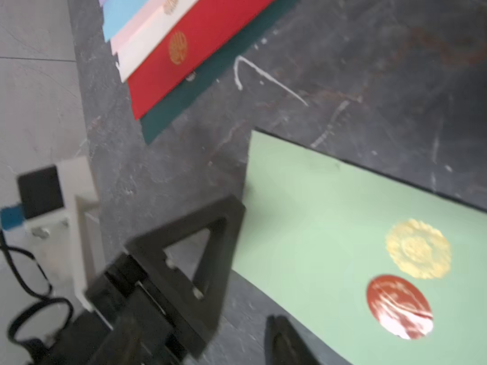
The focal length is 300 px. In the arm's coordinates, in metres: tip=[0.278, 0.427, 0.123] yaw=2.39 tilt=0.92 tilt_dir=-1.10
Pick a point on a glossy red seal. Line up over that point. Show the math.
Glossy red seal: pixel (399, 307)
Going straight down, the gripper lands at: (369, 231)
Gap right in the image ≈ 0.017 m
Gap up in the image ≈ -0.033 m
Image right, in the arm's axes = (cos(yaw), sin(yaw)) = (cos(2.39), sin(2.39)) = (-0.731, 0.683)
Image up, in the arm's axes = (-sin(yaw), cos(yaw)) = (-0.683, -0.731)
Move = gap right × image right + gap up × image up = 0.017 × (-0.731, 0.683) + (-0.033) × (-0.683, -0.731) = (0.010, 0.036) m
Goal = tip + move = (0.278, 0.427) + (0.010, 0.036) = (0.288, 0.463) m
Distance to move = √(0.010² + 0.036²) = 0.037 m
Lined up to begin with (within 0.02 m)? 0.037 ≥ 0.02, so no
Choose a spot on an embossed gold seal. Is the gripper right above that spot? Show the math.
Embossed gold seal: pixel (419, 249)
Going straight down, the gripper lands at: (369, 231)
Gap right in the image ≈ 0.023 m
Gap up in the image ≈ -0.001 m
Image right, in the arm's axes = (cos(yaw), sin(yaw)) = (cos(2.39), sin(2.39)) = (-0.731, 0.683)
Image up, in the arm's axes = (-sin(yaw), cos(yaw)) = (-0.683, -0.731)
Move = gap right × image right + gap up × image up = 0.023 × (-0.731, 0.683) + (-0.001) × (-0.683, -0.731) = (-0.016, 0.016) m
Goal = tip + move = (0.278, 0.427) + (-0.016, 0.016) = (0.262, 0.443) m
Distance to move = √((-0.016)² + 0.016²) = 0.023 m
Lined up (within 0.02 m)? 0.023 ≥ 0.02, so no
